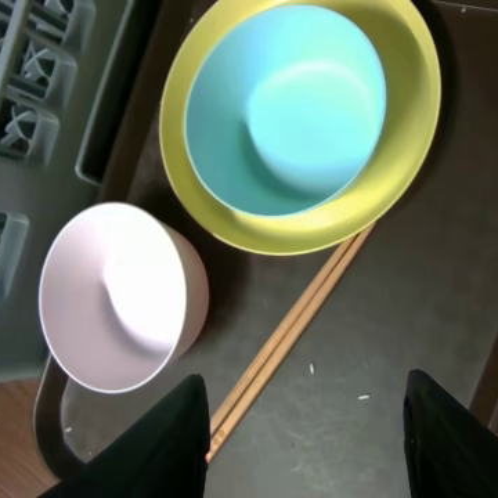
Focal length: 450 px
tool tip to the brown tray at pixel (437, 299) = 18.2 cm.
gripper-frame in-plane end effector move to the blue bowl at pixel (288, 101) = Left: 0.7 cm; up: 3.6 cm.
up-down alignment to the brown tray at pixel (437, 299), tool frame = Down: 6.3 cm.
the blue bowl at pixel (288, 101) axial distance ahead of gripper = 23.6 cm.
